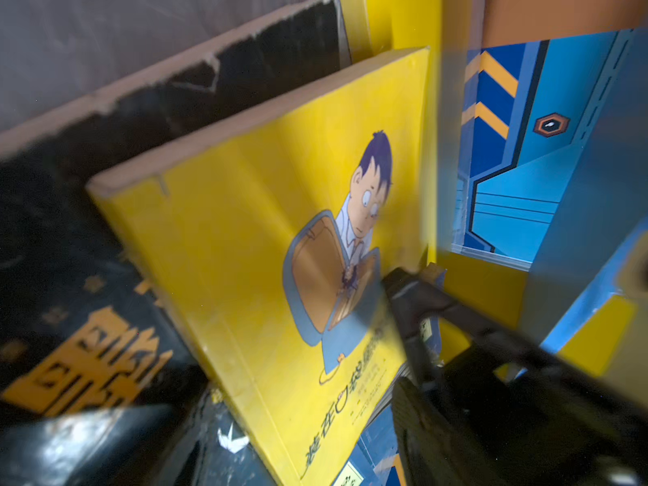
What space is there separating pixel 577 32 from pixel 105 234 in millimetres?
549

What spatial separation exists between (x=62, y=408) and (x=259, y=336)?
0.153 feet

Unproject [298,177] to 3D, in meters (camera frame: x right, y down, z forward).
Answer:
(-0.008, -0.018, 0.079)

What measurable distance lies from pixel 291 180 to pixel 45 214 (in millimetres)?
53

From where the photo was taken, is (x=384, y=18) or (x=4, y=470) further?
(x=384, y=18)

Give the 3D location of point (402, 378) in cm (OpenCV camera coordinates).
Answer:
(2.6, 4.2, 9.3)

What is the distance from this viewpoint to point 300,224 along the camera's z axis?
0.086m

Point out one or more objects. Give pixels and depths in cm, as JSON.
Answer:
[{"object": "cartoon man", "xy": [363, 235], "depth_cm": 12.5}]

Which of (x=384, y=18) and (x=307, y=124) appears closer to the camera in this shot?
(x=307, y=124)

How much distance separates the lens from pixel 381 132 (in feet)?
0.371

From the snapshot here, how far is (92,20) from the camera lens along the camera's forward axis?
57 mm

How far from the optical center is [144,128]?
0.180ft

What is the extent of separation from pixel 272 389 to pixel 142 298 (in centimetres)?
5.5

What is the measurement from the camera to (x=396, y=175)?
0.139 metres

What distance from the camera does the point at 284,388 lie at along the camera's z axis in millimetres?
104

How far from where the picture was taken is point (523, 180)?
59.0 centimetres

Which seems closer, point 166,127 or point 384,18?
point 166,127

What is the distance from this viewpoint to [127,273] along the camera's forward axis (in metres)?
0.060
